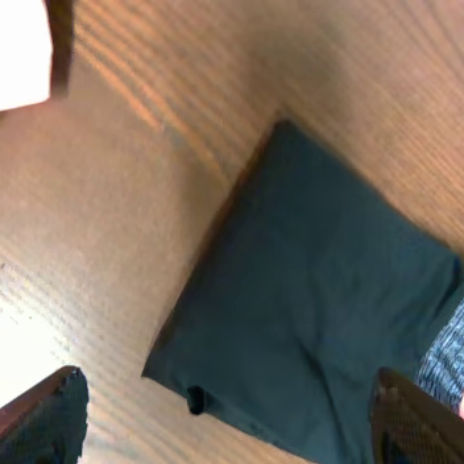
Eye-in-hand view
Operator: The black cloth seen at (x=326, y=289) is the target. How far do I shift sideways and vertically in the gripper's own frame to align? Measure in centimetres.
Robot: Right by 7.7 centimetres, then down by 10.1 centimetres
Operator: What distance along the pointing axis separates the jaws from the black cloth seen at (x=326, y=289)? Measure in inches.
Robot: Around 7.8 inches
